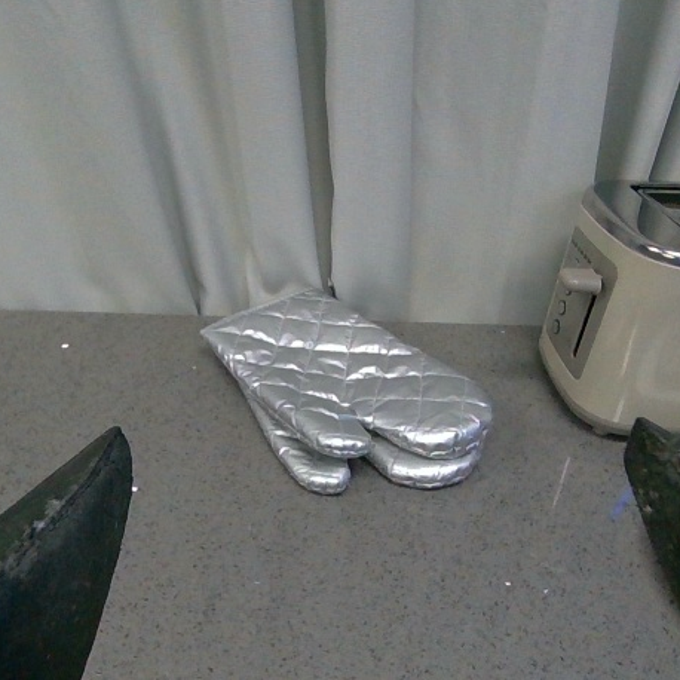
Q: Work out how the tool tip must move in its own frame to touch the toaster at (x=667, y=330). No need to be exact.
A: Shift 10 inches to the right, 6 inches down and 12 inches forward.
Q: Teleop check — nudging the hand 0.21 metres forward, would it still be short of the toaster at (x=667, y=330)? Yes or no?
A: Yes
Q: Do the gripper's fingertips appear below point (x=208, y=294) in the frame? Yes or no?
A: Yes.
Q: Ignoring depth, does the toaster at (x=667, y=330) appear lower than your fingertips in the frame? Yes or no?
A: No.
